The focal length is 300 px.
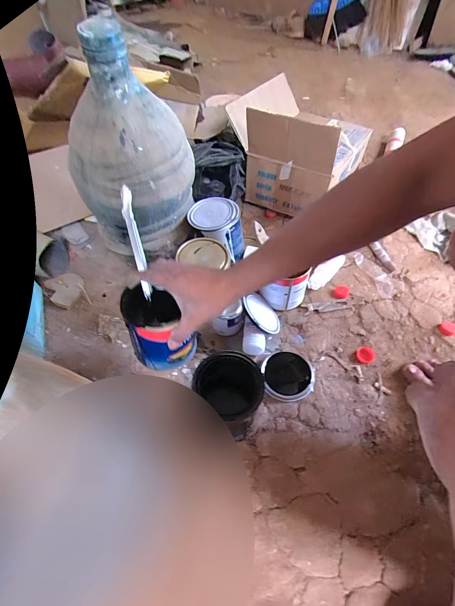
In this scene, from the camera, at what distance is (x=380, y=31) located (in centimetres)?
150.5

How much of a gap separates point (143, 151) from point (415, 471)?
0.686 meters

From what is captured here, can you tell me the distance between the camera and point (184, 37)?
6.073 ft

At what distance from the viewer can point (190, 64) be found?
1.104 metres

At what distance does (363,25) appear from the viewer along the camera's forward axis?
5.361 ft

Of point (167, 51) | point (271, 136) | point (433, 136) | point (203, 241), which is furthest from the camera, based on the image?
point (167, 51)

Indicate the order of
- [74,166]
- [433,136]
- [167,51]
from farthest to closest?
1. [167,51]
2. [74,166]
3. [433,136]

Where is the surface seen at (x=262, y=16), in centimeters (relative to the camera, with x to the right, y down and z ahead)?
(21.5, -177.6, 183.6)

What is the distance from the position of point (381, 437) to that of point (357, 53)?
6.503 feet

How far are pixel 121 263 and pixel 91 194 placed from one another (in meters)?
0.237

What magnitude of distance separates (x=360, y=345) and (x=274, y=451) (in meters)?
0.279

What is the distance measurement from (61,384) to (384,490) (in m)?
0.518

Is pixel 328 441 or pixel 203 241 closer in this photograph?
pixel 328 441

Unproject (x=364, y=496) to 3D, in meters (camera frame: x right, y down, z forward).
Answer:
(0.217, 0.305, 0.469)

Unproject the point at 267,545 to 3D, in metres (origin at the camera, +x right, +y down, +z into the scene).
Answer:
(0.059, 0.355, 0.434)

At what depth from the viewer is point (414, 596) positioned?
15.78 inches

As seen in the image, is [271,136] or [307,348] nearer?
[307,348]

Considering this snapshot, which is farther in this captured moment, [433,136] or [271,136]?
[271,136]

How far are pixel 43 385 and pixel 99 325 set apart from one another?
0.493m

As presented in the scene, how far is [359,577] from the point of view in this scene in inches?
16.31

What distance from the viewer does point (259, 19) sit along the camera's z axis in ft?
6.076

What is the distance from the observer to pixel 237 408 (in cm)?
55.3

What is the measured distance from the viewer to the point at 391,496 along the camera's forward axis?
18.49 inches
